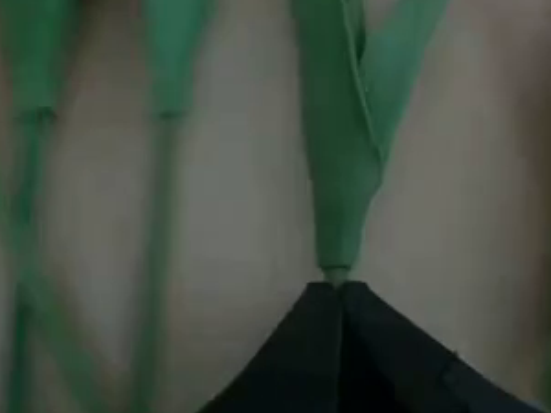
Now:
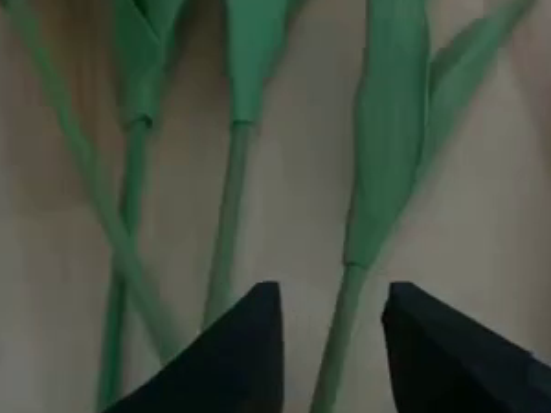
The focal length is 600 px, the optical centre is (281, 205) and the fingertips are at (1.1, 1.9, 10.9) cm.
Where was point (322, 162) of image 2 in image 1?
[261, 149]
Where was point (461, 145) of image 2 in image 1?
[417, 118]
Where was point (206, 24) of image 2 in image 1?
out of view
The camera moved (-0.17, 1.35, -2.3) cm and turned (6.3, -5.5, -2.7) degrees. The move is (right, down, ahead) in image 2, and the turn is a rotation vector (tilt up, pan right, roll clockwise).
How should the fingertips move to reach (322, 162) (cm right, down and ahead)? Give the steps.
In image 1: (261, 149)
Lens distortion: small
With the camera's turn undone = (261, 149) rotated by (-6.3, 5.5, 2.7) degrees = (320, 216)
Parallax in y = 216 − 162 = 54 px
Pixels from centre = 216 − 205 = 11 px
Depth = (focal length × move down − pixels from centre × move ahead) ÷ parallax = (600 × 1.35 − 11 × (-2.3)) ÷ 54 = (810 − (-25.3)) ÷ 54 = 835.3 ÷ 54 = 15.5 cm
Right of the camera = (x − centre x) × depth ÷ focal length = (322 − 281) × 15.5 ÷ 600 = 1.1 cm
Down from the camera = (y − centre y) × depth ÷ focal length = (162 − 205) × 15.5 ÷ 600 = -1.1 cm
Offset = (right, down, depth) − fingertips = (1.1, -1.1, 15.5) − (1.1, 1.9, 10.9) = (0.0, -3.0, 4.6) cm
Between the fingers? no
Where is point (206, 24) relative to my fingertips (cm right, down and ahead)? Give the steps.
In image 1: out of view, so can't triangulate
Estimated depth ≈ 16.5 cm
Right of the camera = (x − centre x) × depth ÷ focal length = (206 − 281) × 16.5 ÷ 600 = -2.1 cm
Down from the camera = (y − centre y) × depth ÷ focal length = (24 − 205) × 16.5 ÷ 600 = -5.0 cm
Offset = (right, down, depth) − fingertips = (-2.1, -5.0, 16.5) − (1.1, 1.9, 10.9) = (-3.2, -6.9, 5.6) cm
Between the fingers? no
